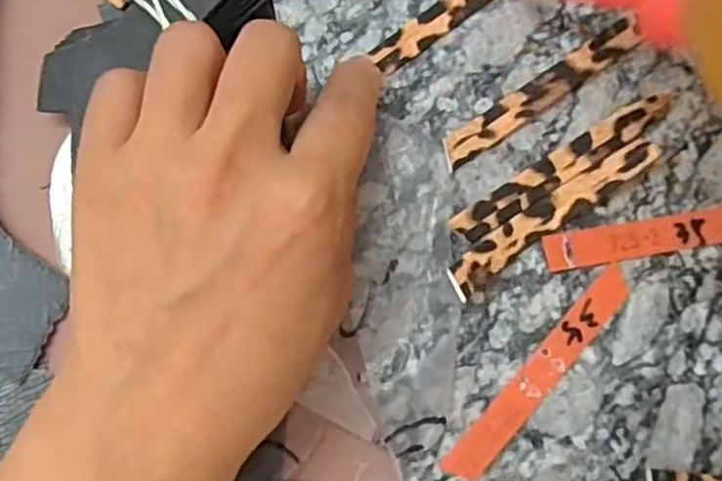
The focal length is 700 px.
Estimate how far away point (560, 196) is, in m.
0.228
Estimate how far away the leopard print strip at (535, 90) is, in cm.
24.5
